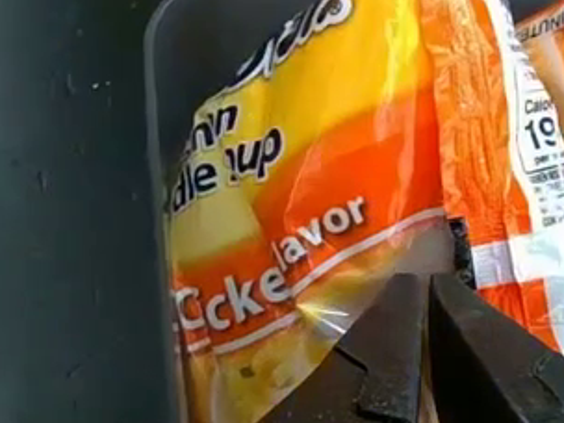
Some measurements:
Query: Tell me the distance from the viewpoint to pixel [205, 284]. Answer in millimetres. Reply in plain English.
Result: Pixel [205, 284] has a depth from the camera of 119 mm.
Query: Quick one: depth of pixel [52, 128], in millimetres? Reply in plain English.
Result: Pixel [52, 128] has a depth from the camera of 203 mm.
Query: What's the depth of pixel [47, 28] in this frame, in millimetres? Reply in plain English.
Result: The depth of pixel [47, 28] is 217 mm.
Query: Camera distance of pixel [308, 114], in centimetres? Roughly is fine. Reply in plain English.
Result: The estimated depth of pixel [308, 114] from the camera is 10 cm.
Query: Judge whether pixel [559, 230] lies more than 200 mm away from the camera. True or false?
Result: false
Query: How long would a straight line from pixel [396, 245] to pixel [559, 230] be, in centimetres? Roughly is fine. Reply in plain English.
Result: Between pixel [396, 245] and pixel [559, 230], the distance is 3 cm.
